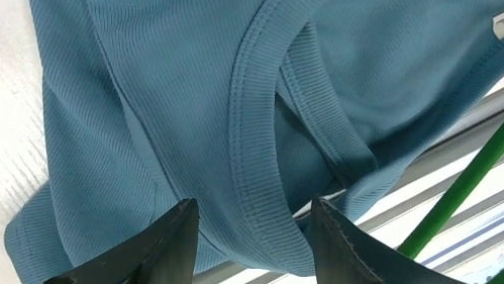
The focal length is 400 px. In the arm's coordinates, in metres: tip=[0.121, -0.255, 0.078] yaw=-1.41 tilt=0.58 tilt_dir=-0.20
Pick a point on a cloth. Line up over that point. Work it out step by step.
Cloth: at (250, 64)
Going straight down, the gripper lands at: (244, 190)
Offset right in the picture ≈ 0.005 m
Offset up in the picture ≈ 0.050 m
Picture right, in the arm's axes = (cos(yaw), sin(yaw)) = (cos(-1.41), sin(-1.41)) = (0.160, -0.987)
Picture up, in the arm's axes = (-sin(yaw), cos(yaw)) = (0.987, 0.160)
Move = offset right × picture right + offset up × picture up = 0.005 × (0.160, -0.987) + 0.050 × (0.987, 0.160) = (0.050, 0.003) m
Goal = tip + move = (0.121, -0.255) + (0.050, 0.003) = (0.171, -0.252) m
Length of the move = √(0.050² + 0.003²) = 0.050 m
Lined up before the move (within 0.02 m)? 0.050 ≥ 0.02, so no
